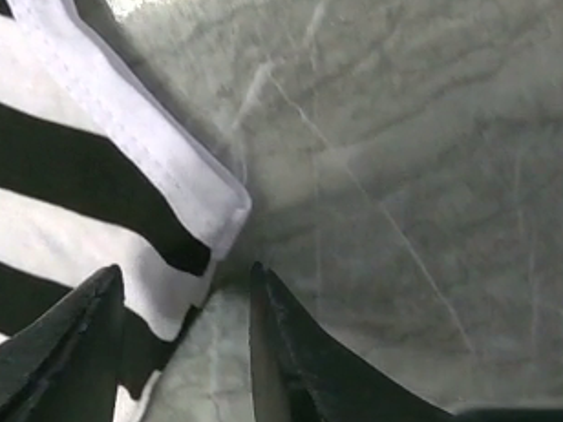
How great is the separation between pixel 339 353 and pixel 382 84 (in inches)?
2.13

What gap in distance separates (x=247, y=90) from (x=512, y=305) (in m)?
0.065

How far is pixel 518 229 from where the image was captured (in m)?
0.136

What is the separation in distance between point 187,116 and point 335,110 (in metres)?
0.030

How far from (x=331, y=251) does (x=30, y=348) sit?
0.217ft

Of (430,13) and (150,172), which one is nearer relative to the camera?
(430,13)

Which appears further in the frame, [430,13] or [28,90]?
[28,90]

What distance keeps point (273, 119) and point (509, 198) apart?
45 millimetres

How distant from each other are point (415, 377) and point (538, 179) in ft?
0.156

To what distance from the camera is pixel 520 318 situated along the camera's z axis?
0.464ft

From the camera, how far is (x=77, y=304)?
120mm

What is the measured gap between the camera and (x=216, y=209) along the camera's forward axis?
148 millimetres

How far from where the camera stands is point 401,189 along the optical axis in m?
0.138

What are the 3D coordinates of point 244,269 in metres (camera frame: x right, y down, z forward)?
(-0.008, 0.012, 0.151)

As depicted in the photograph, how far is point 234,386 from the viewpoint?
162mm

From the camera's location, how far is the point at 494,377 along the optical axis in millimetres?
147

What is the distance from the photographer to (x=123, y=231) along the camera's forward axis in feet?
0.504

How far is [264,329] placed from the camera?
0.411 feet

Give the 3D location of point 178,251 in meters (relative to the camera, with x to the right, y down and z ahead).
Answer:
(-0.022, 0.009, 0.153)

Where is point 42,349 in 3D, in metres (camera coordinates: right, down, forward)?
(-0.033, 0.019, 0.097)
